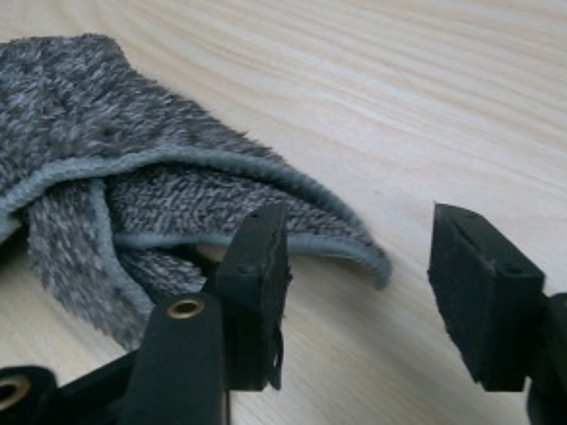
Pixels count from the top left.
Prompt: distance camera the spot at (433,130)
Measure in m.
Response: approx. 0.163 m

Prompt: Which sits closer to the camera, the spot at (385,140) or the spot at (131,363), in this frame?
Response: the spot at (131,363)

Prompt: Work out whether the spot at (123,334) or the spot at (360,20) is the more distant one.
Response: the spot at (360,20)

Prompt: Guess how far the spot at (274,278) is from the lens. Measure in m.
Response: approx. 0.083 m

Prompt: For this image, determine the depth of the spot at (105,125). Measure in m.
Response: approx. 0.146 m

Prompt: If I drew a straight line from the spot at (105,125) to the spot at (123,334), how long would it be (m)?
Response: approx. 0.068 m

